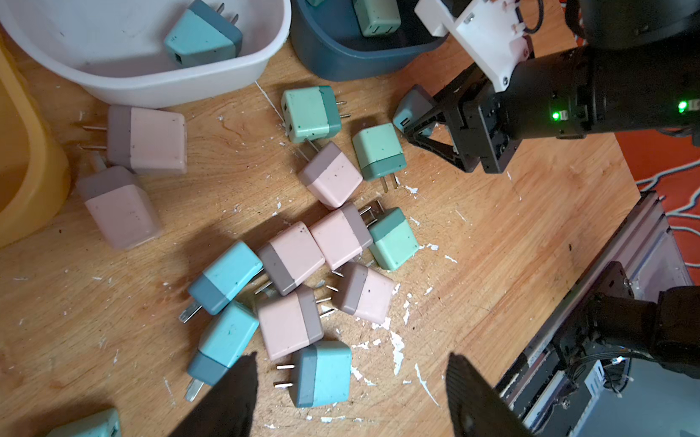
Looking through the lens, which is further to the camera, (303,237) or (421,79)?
(421,79)

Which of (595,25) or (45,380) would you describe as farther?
(45,380)

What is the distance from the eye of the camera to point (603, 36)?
16.0 cm

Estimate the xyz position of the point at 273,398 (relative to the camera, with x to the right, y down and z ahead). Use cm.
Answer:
(-6.3, 13.9, 24.0)

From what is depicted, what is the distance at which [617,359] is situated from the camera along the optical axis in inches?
17.20

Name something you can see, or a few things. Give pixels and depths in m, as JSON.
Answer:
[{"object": "blue plug", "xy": [325, 379], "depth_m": 0.231}]

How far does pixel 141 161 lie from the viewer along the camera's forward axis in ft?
0.64

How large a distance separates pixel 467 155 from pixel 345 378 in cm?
20.9

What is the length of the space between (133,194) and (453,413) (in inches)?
8.04

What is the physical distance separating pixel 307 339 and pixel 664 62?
0.901 feet

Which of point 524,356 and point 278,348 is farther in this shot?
point 524,356

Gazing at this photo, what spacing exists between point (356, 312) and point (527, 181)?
30.9 cm

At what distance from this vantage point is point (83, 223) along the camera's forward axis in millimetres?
199

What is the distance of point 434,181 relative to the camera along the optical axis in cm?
32.9

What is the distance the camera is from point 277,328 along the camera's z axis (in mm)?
221

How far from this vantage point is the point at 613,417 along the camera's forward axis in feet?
1.39

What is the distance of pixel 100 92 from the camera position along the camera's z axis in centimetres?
17.0

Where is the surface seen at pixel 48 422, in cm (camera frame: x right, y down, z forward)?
(-19.2, 12.2, 18.5)
